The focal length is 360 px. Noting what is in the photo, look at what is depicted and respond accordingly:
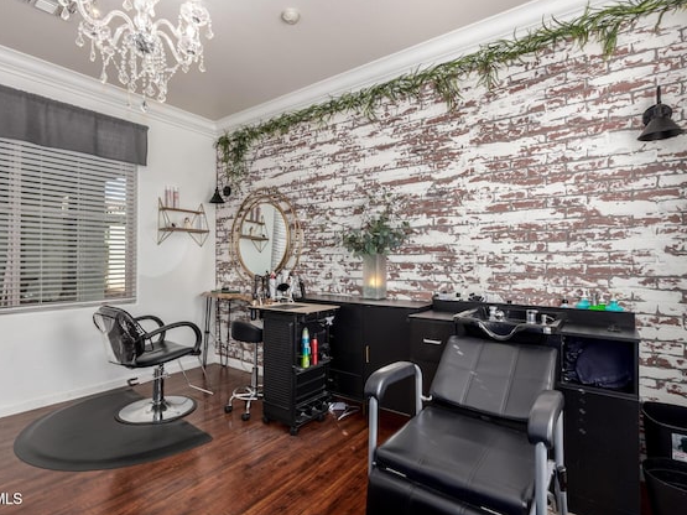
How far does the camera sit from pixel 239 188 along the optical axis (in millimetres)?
4587

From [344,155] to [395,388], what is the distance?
2.23 metres

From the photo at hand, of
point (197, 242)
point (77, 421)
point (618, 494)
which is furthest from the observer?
point (197, 242)

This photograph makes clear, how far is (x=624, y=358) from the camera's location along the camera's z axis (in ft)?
6.69

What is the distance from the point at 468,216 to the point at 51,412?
3.96m

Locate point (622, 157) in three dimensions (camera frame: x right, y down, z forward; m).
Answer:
(1.78, -0.64, 2.38)

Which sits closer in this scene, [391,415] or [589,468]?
[589,468]

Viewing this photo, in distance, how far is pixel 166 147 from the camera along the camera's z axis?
428 cm

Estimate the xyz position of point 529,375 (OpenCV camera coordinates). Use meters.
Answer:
(0.93, 0.59, 1.85)

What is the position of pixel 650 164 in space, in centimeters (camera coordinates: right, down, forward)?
(189, -58, 230)

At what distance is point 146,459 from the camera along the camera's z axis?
2.38 metres

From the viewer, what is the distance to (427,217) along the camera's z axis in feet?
10.3

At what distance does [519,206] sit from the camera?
2.73 meters

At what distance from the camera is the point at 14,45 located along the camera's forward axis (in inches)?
117

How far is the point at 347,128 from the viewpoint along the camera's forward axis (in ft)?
11.9

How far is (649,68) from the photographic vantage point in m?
2.31

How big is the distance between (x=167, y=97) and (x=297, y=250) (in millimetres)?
2247

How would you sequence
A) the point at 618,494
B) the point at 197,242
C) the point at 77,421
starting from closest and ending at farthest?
1. the point at 618,494
2. the point at 77,421
3. the point at 197,242

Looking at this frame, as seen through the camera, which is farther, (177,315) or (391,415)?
(177,315)

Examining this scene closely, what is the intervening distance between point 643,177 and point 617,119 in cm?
41

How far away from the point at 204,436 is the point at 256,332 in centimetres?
86

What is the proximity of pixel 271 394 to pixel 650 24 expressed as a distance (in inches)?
143

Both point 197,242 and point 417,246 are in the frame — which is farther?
point 197,242
